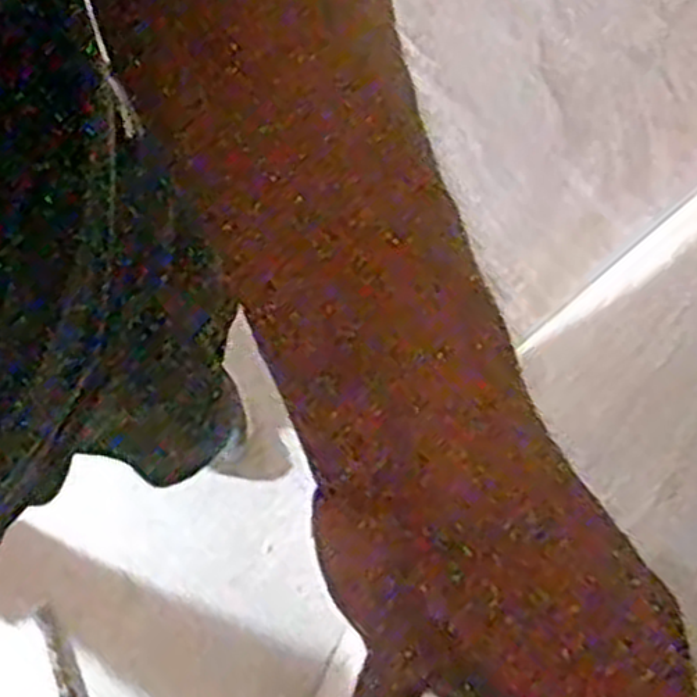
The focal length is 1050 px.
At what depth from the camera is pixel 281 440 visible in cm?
131.6

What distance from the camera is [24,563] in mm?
1288

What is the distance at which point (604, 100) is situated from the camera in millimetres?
688

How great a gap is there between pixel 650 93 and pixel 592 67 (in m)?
0.039

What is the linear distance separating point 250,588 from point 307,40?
1076 mm

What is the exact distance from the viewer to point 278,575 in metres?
1.318

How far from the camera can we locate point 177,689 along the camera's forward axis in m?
1.277

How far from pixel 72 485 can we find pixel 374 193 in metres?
1.082

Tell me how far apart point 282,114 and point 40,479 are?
38.3 cm

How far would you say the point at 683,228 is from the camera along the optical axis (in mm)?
678

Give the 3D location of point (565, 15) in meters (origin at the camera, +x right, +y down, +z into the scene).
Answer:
(0.134, -0.207, 0.644)

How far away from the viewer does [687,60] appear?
63.2 centimetres

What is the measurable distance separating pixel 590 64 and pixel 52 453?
1.341 feet

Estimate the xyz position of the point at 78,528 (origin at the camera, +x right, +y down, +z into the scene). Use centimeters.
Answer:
(-33.3, 21.5, 131.2)

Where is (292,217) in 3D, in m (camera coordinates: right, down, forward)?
(-0.018, -0.042, 0.327)

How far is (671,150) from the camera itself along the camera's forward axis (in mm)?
703

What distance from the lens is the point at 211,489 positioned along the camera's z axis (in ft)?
4.414
